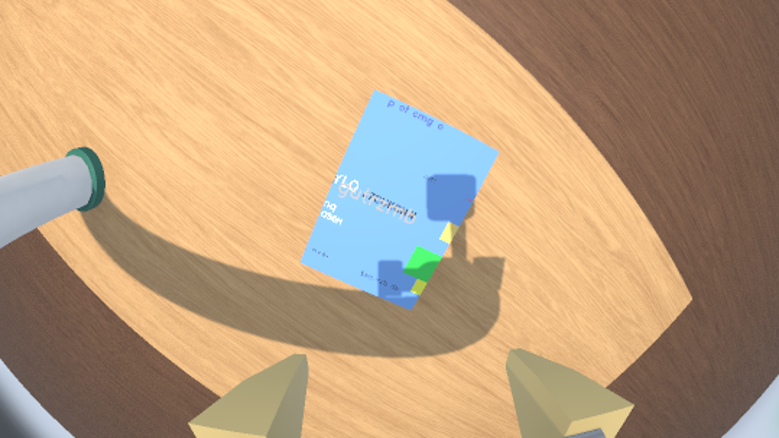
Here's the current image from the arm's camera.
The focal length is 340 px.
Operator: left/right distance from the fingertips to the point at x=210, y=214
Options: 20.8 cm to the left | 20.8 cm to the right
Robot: 20.8 cm to the left
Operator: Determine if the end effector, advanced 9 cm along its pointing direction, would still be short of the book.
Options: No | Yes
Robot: Yes
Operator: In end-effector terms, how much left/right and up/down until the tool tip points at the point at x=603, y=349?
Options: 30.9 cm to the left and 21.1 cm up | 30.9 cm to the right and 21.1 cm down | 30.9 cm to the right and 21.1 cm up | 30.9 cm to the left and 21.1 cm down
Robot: 30.9 cm to the right and 21.1 cm down
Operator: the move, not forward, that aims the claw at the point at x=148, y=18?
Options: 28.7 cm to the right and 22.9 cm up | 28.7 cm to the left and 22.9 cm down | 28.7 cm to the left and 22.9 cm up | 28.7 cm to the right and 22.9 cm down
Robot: 28.7 cm to the left and 22.9 cm up
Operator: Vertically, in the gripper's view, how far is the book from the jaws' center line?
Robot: 0.2 cm up
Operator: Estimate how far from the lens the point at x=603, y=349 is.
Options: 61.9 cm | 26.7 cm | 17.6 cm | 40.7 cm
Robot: 40.7 cm
